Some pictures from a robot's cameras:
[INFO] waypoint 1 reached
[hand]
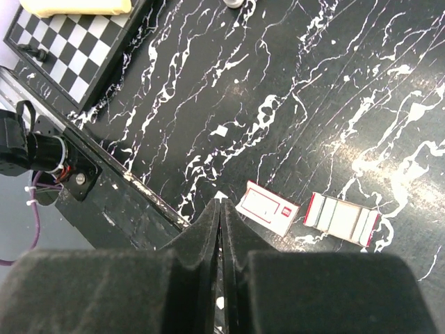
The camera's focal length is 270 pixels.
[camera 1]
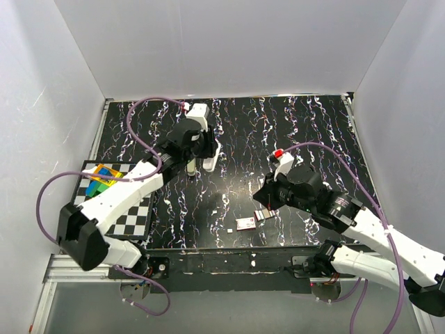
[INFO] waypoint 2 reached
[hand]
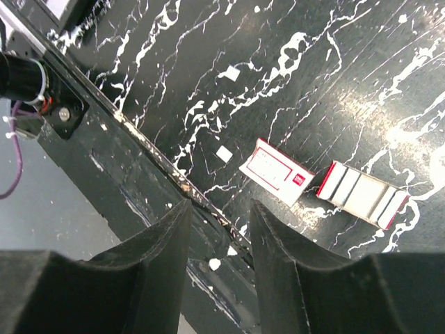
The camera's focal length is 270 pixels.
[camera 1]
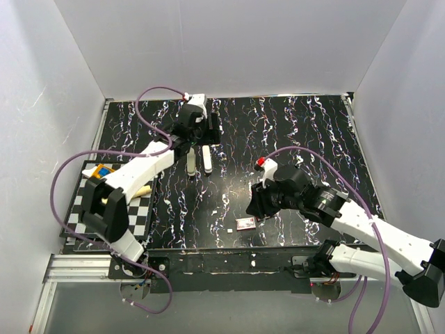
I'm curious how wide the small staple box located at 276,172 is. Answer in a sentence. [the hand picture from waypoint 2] The real width of the small staple box located at 276,172 is roughly 0.040 m.
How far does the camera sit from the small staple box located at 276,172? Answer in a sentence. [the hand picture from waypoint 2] In camera coordinates, the small staple box located at 276,172 has a depth of 0.277 m.
